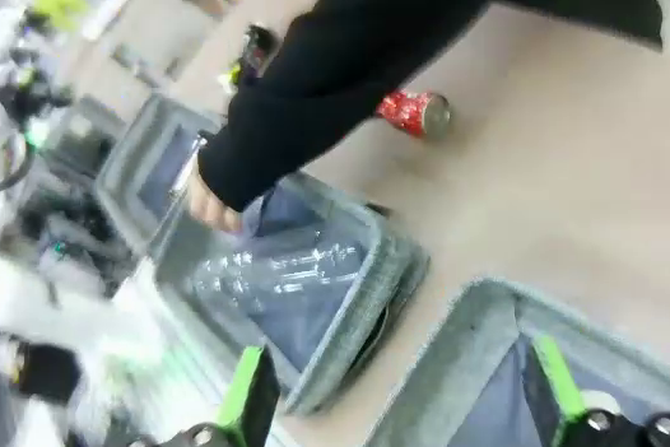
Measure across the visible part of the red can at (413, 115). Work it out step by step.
Physical size ≈ 5.0 cm
Edge pixels: (410, 135), (417, 93)
Apparent size = √((417 − 410)² + (135 − 93)²) = 43 px
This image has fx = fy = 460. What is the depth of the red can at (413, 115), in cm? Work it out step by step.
Distance from the camera = focal length × physical size / apparent size = 460 × 5.0 / 43 = 53.5 cm
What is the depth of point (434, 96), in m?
0.505
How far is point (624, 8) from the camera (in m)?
0.540
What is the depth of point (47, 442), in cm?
77.0
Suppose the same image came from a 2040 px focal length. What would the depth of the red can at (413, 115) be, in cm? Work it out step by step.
Distance from the camera = focal length × physical size / apparent size = 2040 × 5.0 / 43 = 237.2 cm
